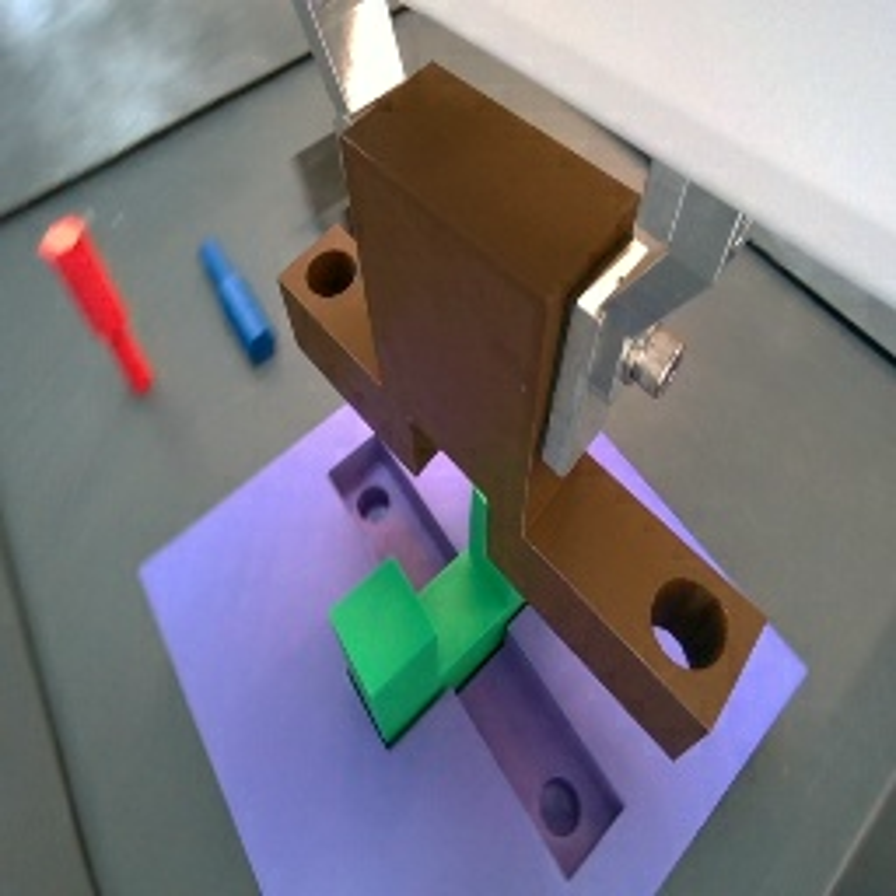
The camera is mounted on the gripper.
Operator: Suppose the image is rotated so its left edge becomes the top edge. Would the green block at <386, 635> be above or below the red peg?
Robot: below
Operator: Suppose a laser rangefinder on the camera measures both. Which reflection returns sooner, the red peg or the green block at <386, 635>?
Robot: the green block
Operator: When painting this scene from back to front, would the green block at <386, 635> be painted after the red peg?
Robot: yes
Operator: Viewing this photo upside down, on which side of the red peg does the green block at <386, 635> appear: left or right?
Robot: left
